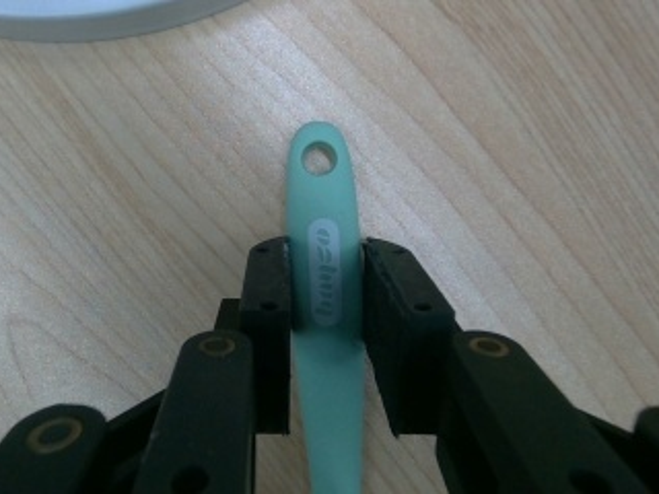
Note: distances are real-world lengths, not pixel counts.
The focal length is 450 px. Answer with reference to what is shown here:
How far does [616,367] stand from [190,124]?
0.401 ft

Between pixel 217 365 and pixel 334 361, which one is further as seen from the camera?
pixel 334 361

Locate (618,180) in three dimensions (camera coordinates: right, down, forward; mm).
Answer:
(71, -16, 116)

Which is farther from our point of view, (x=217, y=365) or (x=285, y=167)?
(x=285, y=167)

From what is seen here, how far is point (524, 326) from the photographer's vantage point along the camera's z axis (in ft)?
0.38

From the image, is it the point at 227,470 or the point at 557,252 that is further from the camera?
the point at 557,252

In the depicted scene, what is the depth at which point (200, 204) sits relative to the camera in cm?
10.6

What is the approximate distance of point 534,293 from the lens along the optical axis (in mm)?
116

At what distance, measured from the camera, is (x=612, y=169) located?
0.379 ft

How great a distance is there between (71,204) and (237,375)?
7.1cm

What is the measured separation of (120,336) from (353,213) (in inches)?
2.55

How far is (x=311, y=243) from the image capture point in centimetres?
8.8

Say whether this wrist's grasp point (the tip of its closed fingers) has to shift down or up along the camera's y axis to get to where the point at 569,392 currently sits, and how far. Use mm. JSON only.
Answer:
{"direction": "down", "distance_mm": 30}

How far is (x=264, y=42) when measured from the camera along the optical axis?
105mm

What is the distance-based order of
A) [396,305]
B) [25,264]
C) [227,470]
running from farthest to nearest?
[25,264] > [396,305] > [227,470]

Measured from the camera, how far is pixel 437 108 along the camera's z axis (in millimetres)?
111

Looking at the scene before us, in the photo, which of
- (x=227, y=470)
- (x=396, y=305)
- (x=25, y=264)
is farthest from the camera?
(x=25, y=264)

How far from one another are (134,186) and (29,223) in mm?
27

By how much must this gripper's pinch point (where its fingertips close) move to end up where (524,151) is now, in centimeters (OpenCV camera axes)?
(4.8, -3.0, 0.1)

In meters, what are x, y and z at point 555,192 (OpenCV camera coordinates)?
(0.055, -0.013, 0.115)

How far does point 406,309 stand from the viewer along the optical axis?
0.236ft

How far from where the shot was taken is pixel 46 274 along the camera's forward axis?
0.338 ft

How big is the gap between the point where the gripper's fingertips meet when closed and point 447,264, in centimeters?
3.0

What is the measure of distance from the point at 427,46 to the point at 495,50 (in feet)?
0.05

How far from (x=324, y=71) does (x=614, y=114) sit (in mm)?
71

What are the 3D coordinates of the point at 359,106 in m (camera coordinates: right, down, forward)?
(0.007, -0.034, 0.109)

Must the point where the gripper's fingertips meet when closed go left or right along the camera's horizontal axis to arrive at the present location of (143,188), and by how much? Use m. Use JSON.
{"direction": "left", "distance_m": 0.044}
